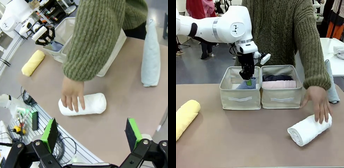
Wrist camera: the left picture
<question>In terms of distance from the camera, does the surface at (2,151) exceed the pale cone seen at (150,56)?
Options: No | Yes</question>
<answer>Yes</answer>
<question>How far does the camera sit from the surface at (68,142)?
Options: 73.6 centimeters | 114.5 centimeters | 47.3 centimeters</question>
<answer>73.6 centimeters</answer>
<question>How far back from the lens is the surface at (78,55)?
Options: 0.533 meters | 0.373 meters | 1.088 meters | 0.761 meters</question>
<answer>0.373 meters</answer>
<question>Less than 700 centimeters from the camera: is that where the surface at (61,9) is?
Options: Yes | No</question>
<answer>Yes</answer>
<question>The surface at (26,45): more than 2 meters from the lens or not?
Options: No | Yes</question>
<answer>Yes</answer>
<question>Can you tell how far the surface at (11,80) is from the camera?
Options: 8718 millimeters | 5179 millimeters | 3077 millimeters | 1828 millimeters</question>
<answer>3077 millimeters</answer>
